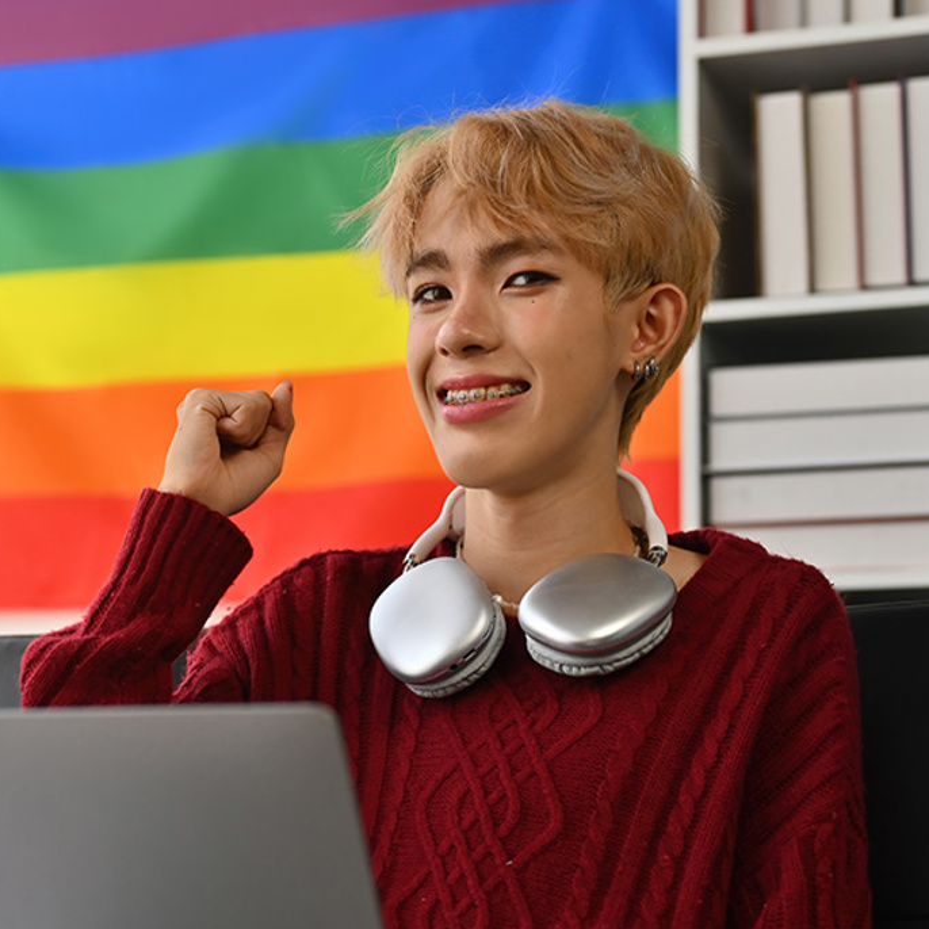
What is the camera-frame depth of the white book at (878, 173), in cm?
210.2
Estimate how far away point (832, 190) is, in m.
2.121
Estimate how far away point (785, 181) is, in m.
2.133
